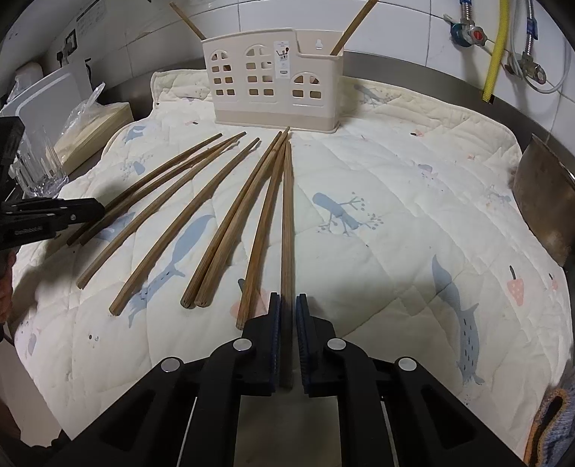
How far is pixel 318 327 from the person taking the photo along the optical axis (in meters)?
0.085

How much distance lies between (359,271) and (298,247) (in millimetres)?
44

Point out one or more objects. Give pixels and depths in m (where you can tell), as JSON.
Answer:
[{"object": "beige utensil caddy", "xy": [274, 88], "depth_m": 0.256}, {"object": "glass tumbler", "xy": [41, 167]}, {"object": "quilted mat", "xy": [399, 182], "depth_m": 0.208}]

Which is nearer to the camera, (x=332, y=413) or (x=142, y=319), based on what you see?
(x=332, y=413)

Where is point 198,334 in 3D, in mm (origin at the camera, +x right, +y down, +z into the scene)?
(-50, 57, 115)

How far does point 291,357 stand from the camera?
4.20 inches

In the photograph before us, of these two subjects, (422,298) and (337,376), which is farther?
(422,298)

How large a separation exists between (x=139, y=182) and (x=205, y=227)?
0.129m

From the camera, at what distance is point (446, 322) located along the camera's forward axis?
0.111m

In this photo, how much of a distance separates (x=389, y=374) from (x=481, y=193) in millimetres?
265

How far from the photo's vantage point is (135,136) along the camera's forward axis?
325 millimetres

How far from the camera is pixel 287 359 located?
0.106 metres

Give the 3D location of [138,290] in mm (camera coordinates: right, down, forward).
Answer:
(-103, 39, 133)

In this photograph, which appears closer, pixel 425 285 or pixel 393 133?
pixel 425 285

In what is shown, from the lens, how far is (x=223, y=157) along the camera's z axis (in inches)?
9.77

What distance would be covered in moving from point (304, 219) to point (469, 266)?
5.43 inches

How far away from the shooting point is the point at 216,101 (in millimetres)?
302

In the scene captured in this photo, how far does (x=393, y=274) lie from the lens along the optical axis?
13.9 centimetres
